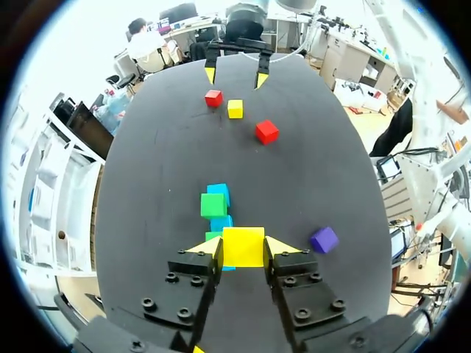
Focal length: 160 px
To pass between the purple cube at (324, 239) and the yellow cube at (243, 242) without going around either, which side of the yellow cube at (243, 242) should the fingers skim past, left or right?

right

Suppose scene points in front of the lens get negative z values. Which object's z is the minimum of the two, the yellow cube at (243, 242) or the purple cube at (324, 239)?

the purple cube

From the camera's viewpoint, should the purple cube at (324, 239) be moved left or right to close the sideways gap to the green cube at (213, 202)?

left

